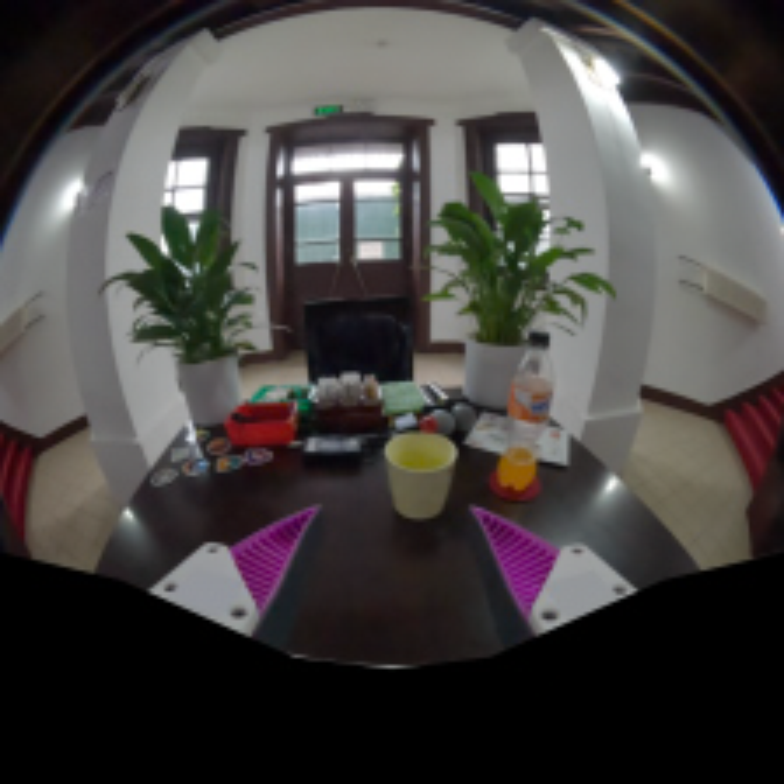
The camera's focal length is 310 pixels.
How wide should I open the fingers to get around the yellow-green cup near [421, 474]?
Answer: It measures about 2.6 inches.
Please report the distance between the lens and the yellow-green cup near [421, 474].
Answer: About 11.7 inches from the camera.
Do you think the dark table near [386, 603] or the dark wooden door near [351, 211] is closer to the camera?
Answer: The dark table is closest.
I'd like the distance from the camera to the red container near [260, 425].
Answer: It's about 18.5 inches away.
